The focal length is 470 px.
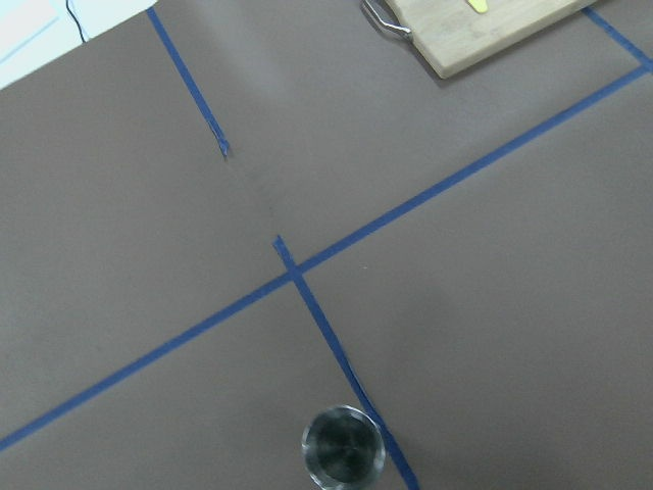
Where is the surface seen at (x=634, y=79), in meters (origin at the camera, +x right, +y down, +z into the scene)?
(0.297, -0.163, 0.456)

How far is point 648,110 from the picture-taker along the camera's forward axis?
44.3cm

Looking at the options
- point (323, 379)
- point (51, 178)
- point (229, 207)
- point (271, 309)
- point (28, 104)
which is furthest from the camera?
point (28, 104)

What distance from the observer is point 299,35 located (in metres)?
0.539

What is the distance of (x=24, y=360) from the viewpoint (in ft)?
1.491

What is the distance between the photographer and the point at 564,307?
15.53 inches

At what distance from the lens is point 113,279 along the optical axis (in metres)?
0.470

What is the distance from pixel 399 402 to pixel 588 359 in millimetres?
154

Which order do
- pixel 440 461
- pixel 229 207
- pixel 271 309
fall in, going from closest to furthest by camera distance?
pixel 440 461, pixel 271 309, pixel 229 207

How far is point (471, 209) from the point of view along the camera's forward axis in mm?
437

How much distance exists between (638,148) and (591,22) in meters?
0.151

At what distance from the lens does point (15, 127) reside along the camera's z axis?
22.00 inches

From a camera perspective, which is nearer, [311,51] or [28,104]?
[311,51]

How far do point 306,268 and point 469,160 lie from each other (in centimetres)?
18.7

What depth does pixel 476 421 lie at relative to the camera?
1.233 feet

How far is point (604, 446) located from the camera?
1.167ft

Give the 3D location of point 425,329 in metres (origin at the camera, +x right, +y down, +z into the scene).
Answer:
(0.085, 0.070, 0.407)

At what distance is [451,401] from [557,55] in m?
0.358

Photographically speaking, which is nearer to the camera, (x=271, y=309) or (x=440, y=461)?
(x=440, y=461)

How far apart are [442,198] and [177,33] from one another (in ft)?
1.241

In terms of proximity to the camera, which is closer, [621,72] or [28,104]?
[621,72]

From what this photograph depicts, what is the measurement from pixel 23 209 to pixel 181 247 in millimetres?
196

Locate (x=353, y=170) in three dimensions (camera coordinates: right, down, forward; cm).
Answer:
(2.6, -7.6, 47.0)
